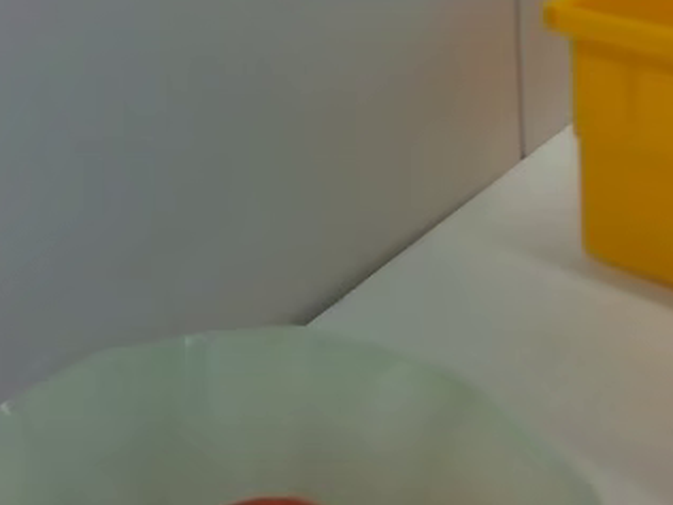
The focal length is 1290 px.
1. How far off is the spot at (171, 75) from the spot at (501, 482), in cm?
I'd say 17.1 cm.
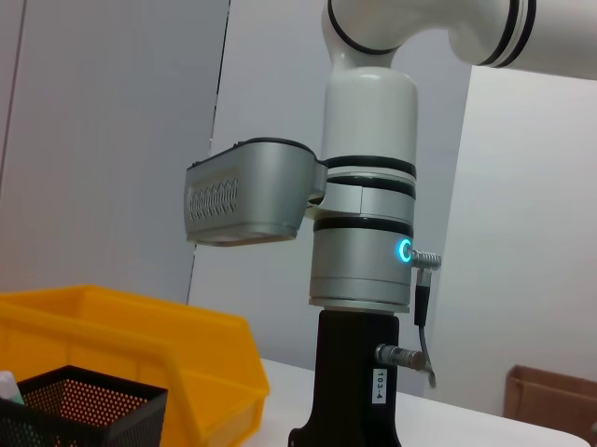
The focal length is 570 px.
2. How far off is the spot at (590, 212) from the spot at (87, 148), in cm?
I'd say 247.4 cm.
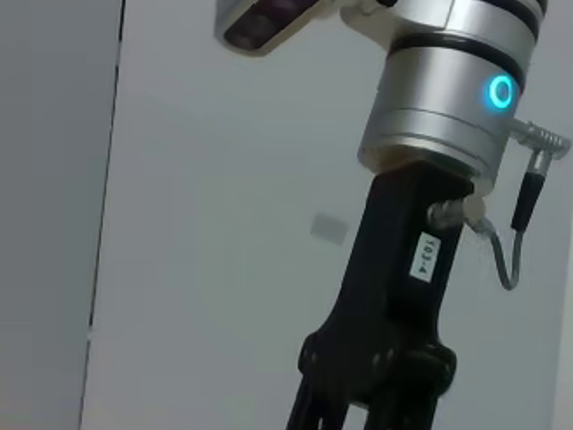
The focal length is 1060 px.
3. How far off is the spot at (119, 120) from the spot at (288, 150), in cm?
I'd say 15.2 cm.
